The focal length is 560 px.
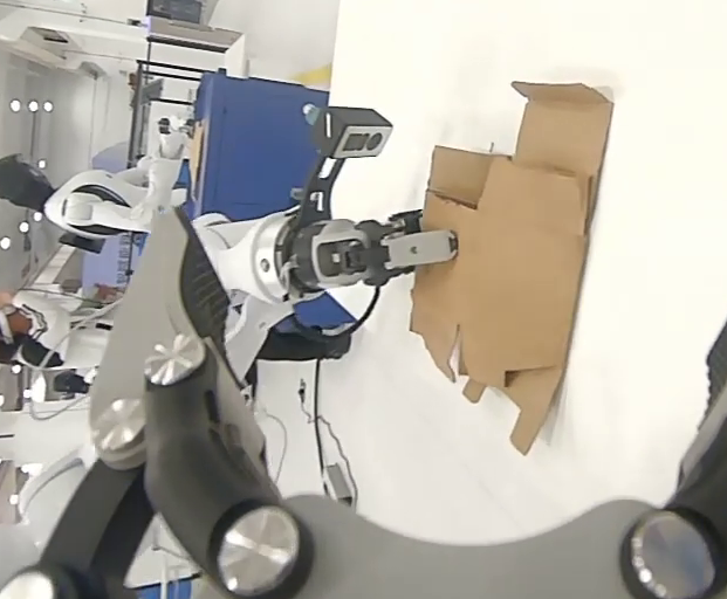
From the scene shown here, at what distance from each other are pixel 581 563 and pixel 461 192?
0.38 m

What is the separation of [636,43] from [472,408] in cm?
28.2

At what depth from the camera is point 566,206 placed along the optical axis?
0.32 m

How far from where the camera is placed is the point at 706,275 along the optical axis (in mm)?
239

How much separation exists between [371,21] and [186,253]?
2.113 ft

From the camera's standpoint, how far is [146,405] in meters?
0.09

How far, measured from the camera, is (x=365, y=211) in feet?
2.13

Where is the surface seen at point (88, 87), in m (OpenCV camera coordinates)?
(-2.943, -2.264, 6.194)

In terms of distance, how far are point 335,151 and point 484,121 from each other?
12.0 cm

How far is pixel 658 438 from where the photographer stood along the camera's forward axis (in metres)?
0.27

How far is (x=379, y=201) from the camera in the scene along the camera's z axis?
61.0cm

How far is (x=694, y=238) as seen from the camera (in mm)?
243

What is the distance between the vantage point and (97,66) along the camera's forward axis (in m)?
6.16

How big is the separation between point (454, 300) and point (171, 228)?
335 millimetres

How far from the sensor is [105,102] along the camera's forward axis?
624.4cm

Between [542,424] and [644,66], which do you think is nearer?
[644,66]

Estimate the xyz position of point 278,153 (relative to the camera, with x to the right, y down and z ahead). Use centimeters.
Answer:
(-20.5, -36.9, 146.0)

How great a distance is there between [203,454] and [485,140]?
377mm

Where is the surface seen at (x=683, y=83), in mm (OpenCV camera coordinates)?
(158, -102, 240)
